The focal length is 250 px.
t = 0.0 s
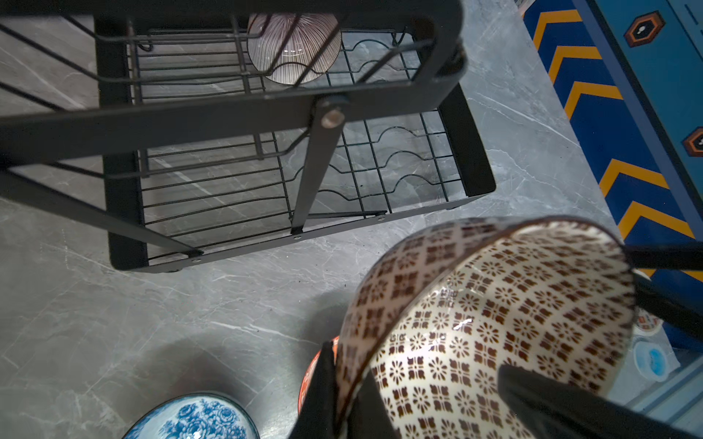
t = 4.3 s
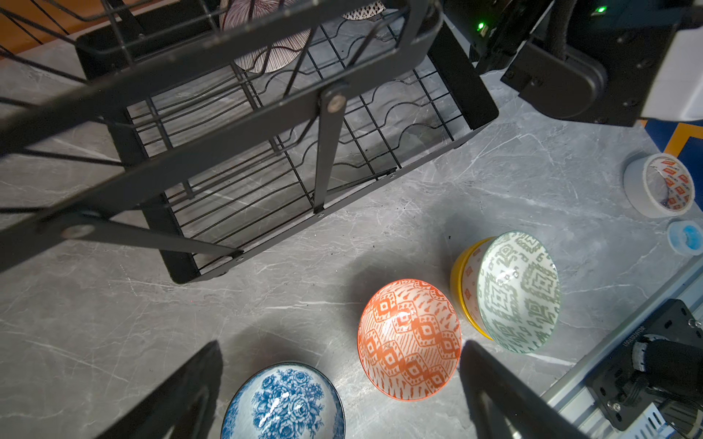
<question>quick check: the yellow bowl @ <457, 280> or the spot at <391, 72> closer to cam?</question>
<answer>the spot at <391, 72></answer>
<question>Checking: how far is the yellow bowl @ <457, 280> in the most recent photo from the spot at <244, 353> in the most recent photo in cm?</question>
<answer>26.6 centimetres</answer>
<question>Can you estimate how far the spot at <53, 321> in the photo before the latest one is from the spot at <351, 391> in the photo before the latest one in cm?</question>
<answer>34.3 centimetres</answer>
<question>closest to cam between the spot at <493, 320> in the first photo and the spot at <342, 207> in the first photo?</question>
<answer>the spot at <493, 320> in the first photo</answer>
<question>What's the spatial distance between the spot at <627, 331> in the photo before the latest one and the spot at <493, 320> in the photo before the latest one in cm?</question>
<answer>4.8 centimetres</answer>
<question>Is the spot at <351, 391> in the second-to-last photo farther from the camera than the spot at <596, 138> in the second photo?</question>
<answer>no</answer>
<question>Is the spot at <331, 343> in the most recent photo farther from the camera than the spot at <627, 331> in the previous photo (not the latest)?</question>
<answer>yes</answer>
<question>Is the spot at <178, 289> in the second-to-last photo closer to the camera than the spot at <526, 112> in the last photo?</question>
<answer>yes</answer>
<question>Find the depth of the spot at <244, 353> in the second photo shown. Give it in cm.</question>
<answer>29.6 centimetres</answer>
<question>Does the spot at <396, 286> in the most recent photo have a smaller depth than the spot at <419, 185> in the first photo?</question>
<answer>yes</answer>
